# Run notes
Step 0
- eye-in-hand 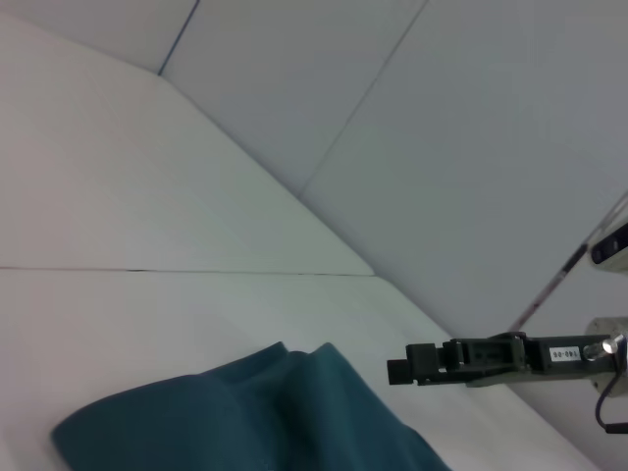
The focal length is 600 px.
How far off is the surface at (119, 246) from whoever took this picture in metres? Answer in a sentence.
In camera coordinates, the surface at (119, 246) has a depth of 0.498 m.
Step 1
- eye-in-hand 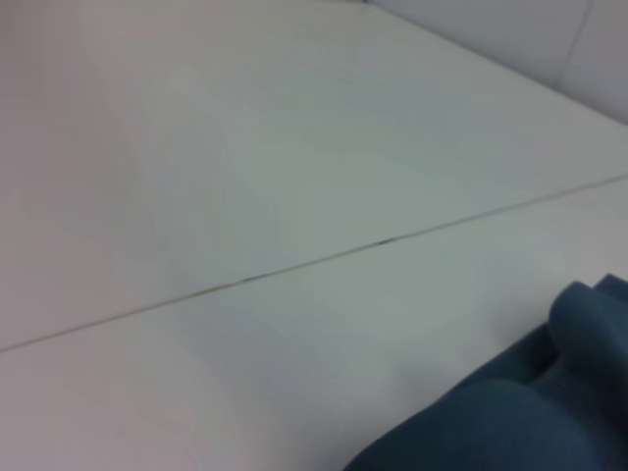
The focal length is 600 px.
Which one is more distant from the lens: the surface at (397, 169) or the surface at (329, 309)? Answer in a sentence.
Given the surface at (397, 169) and the surface at (329, 309), the farther one from the lens is the surface at (397, 169).
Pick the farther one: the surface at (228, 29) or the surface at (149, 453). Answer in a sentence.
For the surface at (228, 29) versus the surface at (149, 453), the deeper object is the surface at (228, 29).
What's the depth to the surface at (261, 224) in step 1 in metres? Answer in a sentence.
The surface at (261, 224) in step 1 lies at roughly 0.404 m from the camera.
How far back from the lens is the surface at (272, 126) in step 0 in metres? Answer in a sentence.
In camera coordinates, the surface at (272, 126) in step 0 has a depth of 0.999 m.
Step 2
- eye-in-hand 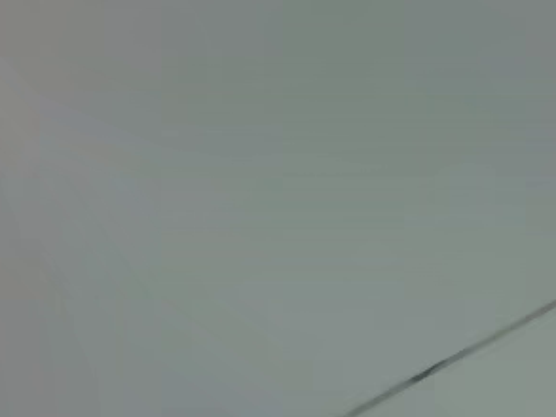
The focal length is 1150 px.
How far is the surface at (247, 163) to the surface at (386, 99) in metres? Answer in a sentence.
A straight line from the surface at (247, 163) to the surface at (386, 99) would be 0.094 m long.
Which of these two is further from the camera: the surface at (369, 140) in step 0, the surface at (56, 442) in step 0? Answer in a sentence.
Between the surface at (369, 140) in step 0 and the surface at (56, 442) in step 0, the more distant from the lens is the surface at (369, 140) in step 0.
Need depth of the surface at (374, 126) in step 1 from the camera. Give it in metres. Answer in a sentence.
Along the camera's viewing axis, the surface at (374, 126) in step 1 is 0.585 m out.
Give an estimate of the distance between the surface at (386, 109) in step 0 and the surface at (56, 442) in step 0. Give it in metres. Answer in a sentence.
The estimated distance from the surface at (56, 442) in step 0 to the surface at (386, 109) in step 0 is 0.711 m.
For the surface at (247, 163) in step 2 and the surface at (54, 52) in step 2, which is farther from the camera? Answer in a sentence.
Given the surface at (247, 163) in step 2 and the surface at (54, 52) in step 2, the farther one from the lens is the surface at (54, 52) in step 2.
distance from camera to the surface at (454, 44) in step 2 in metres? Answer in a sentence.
Measured from the camera, the surface at (454, 44) in step 2 is 0.642 m away.
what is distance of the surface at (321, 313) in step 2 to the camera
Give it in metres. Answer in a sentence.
The z-distance from the camera to the surface at (321, 313) in step 2 is 0.421 m.
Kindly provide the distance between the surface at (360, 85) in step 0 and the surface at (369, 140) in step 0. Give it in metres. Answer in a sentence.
The surface at (360, 85) in step 0 and the surface at (369, 140) in step 0 sit about 0.087 m from each other.
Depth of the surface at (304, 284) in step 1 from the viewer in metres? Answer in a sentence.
The z-distance from the camera to the surface at (304, 284) in step 1 is 0.357 m.
